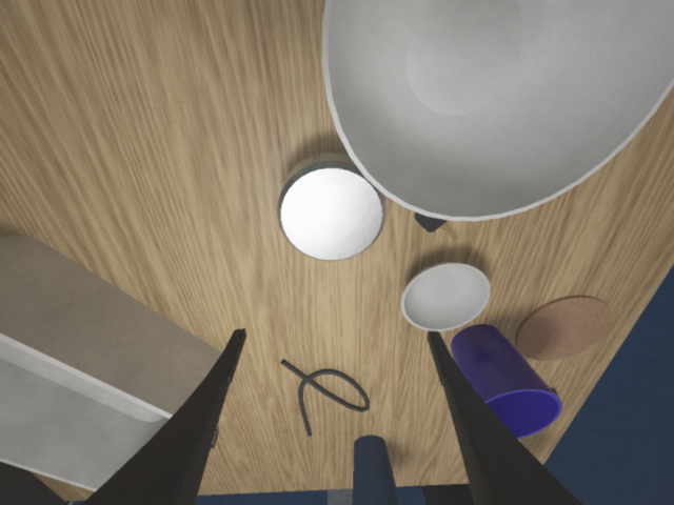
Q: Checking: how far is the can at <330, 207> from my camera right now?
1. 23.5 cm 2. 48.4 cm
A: 1. 23.5 cm
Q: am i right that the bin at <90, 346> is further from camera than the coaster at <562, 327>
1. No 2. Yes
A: 1. No
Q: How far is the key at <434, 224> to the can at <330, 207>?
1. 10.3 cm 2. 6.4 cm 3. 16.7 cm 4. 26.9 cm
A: 1. 10.3 cm
